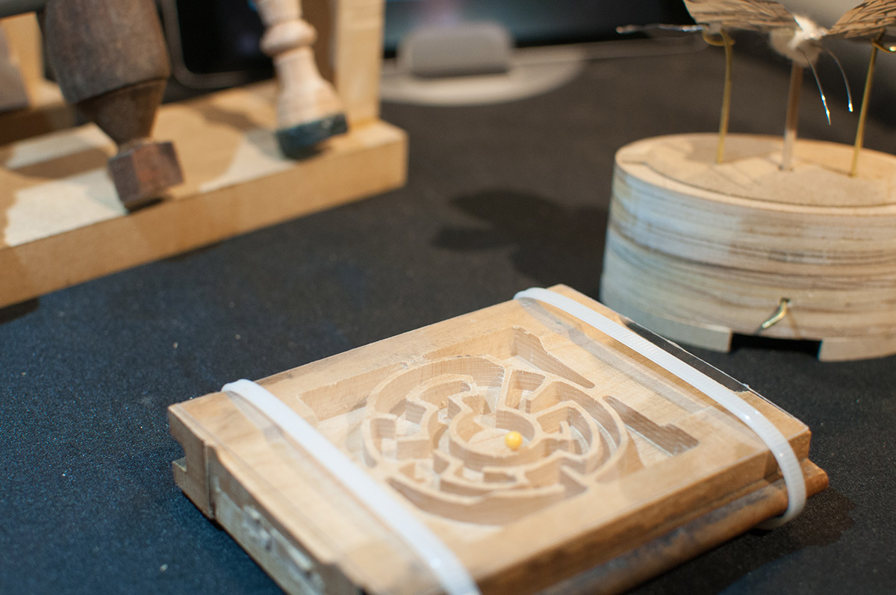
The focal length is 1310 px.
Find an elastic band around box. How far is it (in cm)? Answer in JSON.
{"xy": [699, 384], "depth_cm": 34.6}
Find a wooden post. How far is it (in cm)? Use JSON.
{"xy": [791, 116], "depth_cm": 41.7}
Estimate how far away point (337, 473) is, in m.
0.313
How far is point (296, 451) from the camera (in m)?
0.322
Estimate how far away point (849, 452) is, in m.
0.376
